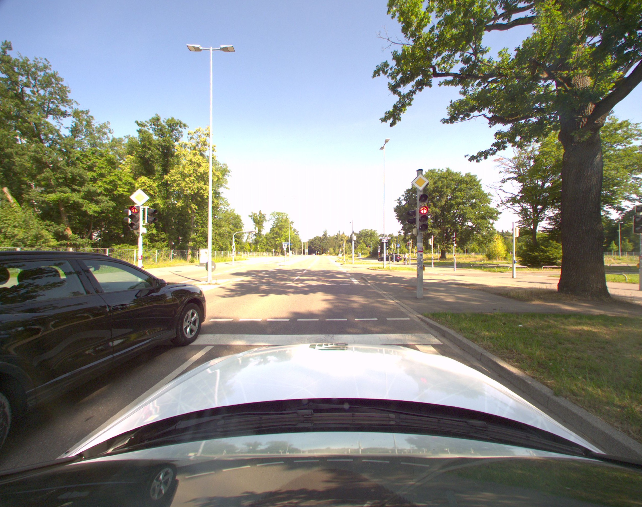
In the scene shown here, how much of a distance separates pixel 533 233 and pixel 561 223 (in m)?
21.2

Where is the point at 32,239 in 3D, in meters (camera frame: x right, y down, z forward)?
(-23.18, -1.03, 18.98)

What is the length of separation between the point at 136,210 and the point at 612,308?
40176mm

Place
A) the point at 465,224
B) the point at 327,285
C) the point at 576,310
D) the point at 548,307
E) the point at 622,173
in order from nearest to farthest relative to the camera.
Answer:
1. the point at 576,310
2. the point at 548,307
3. the point at 327,285
4. the point at 622,173
5. the point at 465,224

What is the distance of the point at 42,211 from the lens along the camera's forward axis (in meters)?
23.2

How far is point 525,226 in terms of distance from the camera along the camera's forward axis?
24198mm

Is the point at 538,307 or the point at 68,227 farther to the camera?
the point at 68,227

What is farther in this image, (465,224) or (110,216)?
(465,224)

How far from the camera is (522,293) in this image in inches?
312

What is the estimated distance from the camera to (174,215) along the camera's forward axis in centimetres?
3552

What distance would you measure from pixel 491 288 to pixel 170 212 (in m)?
38.0

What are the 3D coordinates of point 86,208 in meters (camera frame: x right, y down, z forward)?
(-22.39, -4.07, 22.51)

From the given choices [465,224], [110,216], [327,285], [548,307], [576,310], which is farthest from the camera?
[465,224]

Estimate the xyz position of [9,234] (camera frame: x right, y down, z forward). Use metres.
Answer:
(-23.88, -1.31, 18.13)

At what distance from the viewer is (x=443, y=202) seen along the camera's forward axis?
4638 centimetres

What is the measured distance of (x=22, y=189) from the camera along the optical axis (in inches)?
983

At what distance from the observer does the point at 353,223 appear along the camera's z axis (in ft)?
109

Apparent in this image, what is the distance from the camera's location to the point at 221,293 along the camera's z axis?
9.52 meters

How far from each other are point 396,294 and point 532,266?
2255 cm

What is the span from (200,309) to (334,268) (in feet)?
63.9

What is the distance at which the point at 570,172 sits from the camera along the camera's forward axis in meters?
7.26

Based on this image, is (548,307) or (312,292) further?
(312,292)

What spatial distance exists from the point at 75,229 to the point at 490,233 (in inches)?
2454
